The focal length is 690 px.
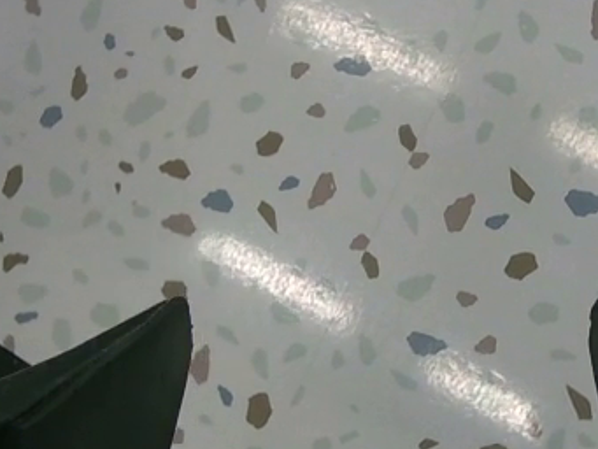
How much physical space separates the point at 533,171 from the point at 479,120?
0.04 metres

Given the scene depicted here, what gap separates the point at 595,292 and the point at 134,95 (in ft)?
0.89

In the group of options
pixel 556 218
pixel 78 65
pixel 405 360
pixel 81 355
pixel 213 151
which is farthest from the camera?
pixel 78 65

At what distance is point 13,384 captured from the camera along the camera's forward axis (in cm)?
10.0

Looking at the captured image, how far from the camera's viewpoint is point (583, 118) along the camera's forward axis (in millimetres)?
311

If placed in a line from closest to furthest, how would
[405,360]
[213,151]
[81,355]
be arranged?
[81,355] → [405,360] → [213,151]

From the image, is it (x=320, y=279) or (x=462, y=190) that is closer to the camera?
(x=462, y=190)

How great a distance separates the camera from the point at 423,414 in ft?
1.10

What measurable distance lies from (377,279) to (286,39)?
0.14 m

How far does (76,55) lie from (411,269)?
0.23 m

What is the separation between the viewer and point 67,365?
107 mm

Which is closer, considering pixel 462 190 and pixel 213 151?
pixel 462 190

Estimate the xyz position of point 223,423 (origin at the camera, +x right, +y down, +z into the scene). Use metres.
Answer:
(-0.039, 0.106, 0.375)

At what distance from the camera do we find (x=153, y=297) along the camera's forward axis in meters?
0.39

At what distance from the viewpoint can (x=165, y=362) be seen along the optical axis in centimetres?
13.6

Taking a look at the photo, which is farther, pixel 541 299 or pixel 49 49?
pixel 49 49

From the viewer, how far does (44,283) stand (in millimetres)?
422

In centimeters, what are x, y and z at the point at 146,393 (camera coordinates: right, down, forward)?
(-2.7, 3.0, 12.6)

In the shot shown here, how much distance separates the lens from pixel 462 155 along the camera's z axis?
332 mm

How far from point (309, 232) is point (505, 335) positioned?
4.43 inches

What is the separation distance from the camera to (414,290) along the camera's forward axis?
338mm

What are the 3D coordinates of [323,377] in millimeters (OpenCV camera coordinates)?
(13, 79, 355)

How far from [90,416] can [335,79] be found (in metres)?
0.28
